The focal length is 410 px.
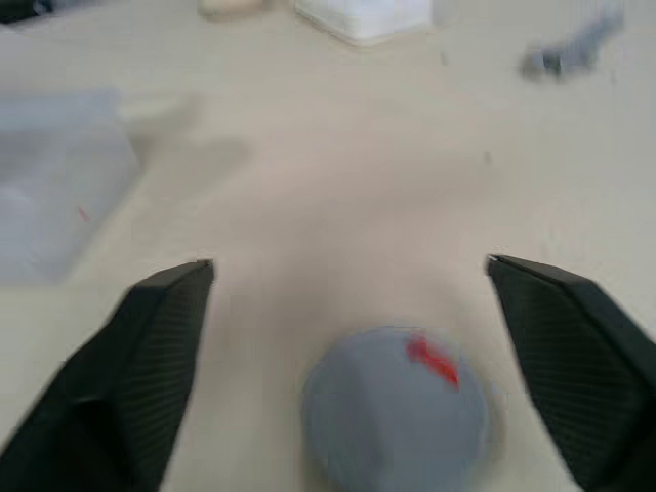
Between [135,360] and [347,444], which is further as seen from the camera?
[347,444]

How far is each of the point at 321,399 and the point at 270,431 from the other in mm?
19

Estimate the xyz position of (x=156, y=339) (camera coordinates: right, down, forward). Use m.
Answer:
(-0.027, 0.016, 0.067)

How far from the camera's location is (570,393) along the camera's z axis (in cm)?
7.0

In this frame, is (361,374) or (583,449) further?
(361,374)

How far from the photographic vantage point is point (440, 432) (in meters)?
0.119

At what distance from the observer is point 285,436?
0.124 meters

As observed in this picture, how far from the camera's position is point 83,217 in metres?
0.210

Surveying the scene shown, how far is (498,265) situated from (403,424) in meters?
0.059

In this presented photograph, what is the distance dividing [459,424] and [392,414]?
0.066 ft

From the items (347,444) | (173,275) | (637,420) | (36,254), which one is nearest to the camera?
(637,420)

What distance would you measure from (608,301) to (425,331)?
0.269 feet

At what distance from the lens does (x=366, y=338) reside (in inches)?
5.66

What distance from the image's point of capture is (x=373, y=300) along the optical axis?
0.159 m

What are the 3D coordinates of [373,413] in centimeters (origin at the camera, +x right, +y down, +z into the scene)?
(1.7, 5.4, 12.5)

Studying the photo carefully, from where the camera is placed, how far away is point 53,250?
193 millimetres

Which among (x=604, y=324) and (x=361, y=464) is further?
(x=361, y=464)

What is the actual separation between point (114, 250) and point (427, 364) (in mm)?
165

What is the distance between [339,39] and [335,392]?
36.0 cm

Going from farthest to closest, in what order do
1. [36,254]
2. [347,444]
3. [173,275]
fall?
[36,254]
[347,444]
[173,275]

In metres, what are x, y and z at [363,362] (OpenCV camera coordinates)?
(0.015, 0.041, 0.138)

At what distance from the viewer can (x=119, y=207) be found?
0.238 metres

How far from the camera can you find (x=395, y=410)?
0.411 feet
